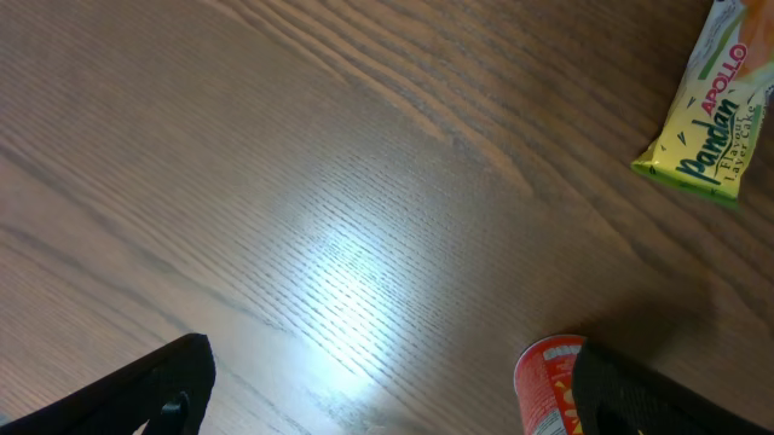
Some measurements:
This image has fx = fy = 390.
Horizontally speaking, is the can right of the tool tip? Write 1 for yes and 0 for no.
1
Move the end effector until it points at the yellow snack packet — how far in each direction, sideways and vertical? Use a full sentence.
For the TCP to aim directly at the yellow snack packet, the required in-plane correction is 0.161 m right and 0.012 m up.
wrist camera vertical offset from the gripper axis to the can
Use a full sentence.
The vertical component of the can's offset from the gripper axis, in the wrist image, is 0.111 m down.
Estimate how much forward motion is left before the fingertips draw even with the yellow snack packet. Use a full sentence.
Only counting the approach direction, the yellow snack packet is forward of the fingertip plane by 0.127 m.
